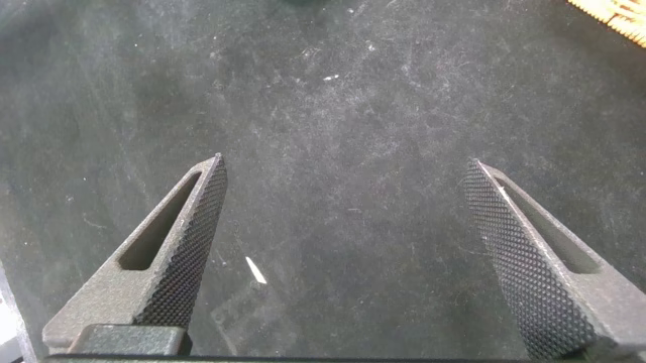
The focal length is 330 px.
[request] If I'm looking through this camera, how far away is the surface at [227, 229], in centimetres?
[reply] 23.4
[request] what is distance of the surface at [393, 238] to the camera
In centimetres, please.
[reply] 20.4
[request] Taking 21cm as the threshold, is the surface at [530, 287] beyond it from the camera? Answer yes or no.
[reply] no
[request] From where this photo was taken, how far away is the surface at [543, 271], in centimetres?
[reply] 8.1
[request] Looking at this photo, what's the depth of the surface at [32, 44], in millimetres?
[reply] 334
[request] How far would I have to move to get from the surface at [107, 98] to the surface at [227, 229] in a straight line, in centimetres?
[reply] 17.6
